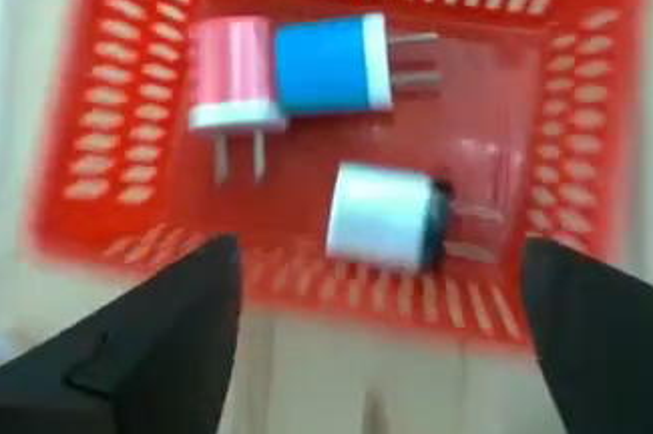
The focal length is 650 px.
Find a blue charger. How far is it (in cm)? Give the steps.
Pixel: (338, 67)
Opposite edges: (354, 16), (360, 112)
Size in pixels = √((360 − 354)² + (112 − 16)²) = 96 px
Actual size ≈ 3.0 cm
Depth = focal length × actual size / size in pixels = 650 × 3.0 / 96 = 20.3 cm
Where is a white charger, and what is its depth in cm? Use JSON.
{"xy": [382, 215], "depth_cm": 19.1}
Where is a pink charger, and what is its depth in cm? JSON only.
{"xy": [234, 77], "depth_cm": 20.2}
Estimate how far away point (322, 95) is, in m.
0.20
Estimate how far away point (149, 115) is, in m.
0.22
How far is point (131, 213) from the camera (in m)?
0.22
